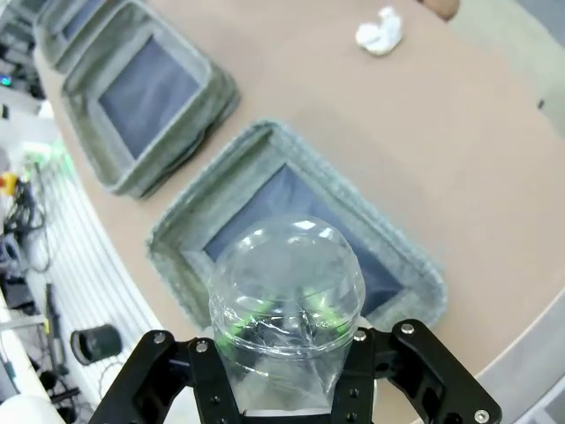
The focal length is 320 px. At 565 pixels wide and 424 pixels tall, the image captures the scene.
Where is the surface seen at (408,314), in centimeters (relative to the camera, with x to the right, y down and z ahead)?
(12.4, 9.2, 28.8)

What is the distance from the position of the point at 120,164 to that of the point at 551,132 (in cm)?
64.1

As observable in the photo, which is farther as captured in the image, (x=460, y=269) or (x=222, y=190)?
(x=222, y=190)

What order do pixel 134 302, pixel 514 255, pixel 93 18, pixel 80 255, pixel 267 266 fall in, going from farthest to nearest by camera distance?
pixel 80 255
pixel 134 302
pixel 93 18
pixel 514 255
pixel 267 266

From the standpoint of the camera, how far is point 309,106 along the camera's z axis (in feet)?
1.317

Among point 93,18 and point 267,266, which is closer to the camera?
point 267,266

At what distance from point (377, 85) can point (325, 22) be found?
12.9 centimetres

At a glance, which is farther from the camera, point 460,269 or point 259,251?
point 460,269

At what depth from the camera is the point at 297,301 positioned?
4.34 inches

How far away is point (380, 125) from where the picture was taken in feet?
1.228

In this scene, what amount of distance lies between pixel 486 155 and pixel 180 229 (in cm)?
40.4

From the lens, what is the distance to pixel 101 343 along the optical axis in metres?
0.590

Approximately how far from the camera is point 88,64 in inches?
18.12

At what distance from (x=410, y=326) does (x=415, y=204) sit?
0.923 ft

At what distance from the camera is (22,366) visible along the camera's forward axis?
1.975 ft

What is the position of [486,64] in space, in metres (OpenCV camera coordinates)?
(0.278, -0.209, 0.335)

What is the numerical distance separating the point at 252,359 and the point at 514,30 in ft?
5.551

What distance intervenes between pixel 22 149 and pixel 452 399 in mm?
990

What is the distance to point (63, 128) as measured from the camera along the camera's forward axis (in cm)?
55.2

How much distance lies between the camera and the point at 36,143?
694 mm

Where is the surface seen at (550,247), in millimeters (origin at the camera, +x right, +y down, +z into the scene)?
(339, 35, 302)

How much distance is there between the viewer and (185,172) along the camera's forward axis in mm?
446

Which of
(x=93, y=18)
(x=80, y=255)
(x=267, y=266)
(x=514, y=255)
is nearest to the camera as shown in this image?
(x=267, y=266)
